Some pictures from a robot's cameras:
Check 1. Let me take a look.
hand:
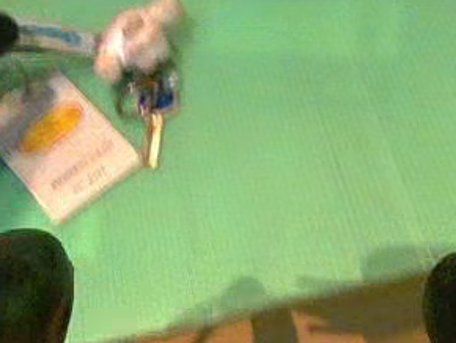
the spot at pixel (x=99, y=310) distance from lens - 25.9 centimeters
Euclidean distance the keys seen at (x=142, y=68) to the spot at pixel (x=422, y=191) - 14.6 centimeters
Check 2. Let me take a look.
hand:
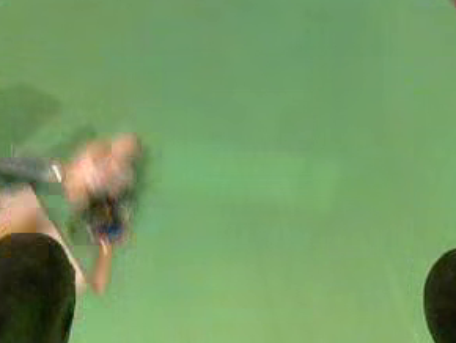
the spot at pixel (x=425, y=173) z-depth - 32.5 centimeters
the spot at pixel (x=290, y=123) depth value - 36.3 centimeters
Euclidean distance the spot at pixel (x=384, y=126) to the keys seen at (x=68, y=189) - 17.4 centimeters
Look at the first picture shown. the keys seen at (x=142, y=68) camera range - 31.6 centimeters
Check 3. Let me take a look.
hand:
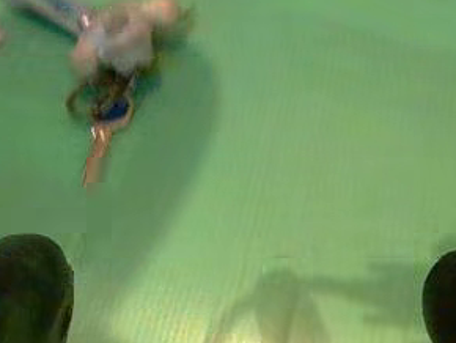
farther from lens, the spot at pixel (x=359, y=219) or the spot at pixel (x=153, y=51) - the spot at pixel (x=153, y=51)
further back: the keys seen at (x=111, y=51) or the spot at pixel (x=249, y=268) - the keys seen at (x=111, y=51)
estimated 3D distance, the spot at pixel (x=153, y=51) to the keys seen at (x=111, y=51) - 1.8 centimeters
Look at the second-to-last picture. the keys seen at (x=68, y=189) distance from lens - 32.3 centimeters
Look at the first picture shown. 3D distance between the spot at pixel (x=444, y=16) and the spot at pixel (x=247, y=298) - 16.8 centimeters
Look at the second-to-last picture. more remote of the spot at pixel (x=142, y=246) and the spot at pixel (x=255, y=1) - the spot at pixel (x=255, y=1)
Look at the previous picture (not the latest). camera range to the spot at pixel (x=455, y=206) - 30.6 centimeters
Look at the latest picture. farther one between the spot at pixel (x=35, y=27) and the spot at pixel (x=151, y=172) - the spot at pixel (x=35, y=27)
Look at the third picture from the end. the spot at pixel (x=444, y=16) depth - 31.1 centimeters
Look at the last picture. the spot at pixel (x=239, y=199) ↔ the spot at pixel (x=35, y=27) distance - 14.1 centimeters
